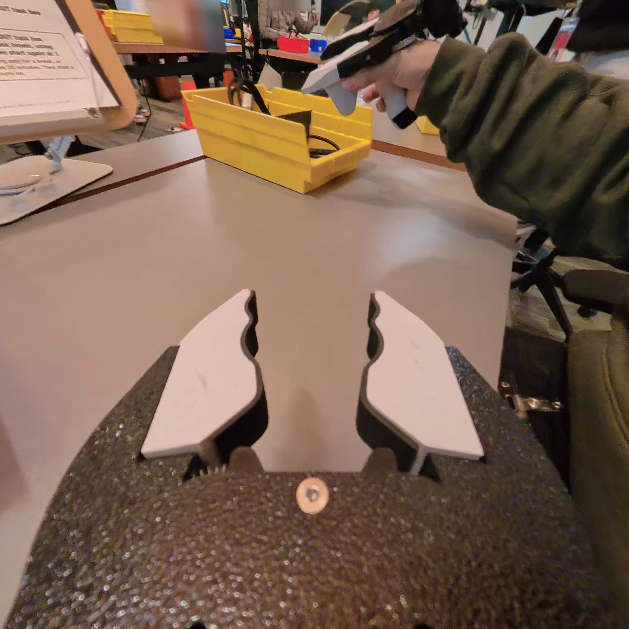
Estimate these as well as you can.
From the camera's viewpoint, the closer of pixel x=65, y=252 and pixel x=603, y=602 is pixel x=603, y=602.
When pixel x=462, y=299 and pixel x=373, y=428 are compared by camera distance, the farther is pixel x=462, y=299.
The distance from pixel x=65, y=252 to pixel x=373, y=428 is 0.400 meters.
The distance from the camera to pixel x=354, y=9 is 2.668 meters.
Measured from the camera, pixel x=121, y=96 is 0.372 meters away.
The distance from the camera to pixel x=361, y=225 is 0.397 meters.
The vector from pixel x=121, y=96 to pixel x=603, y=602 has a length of 0.656 meters.
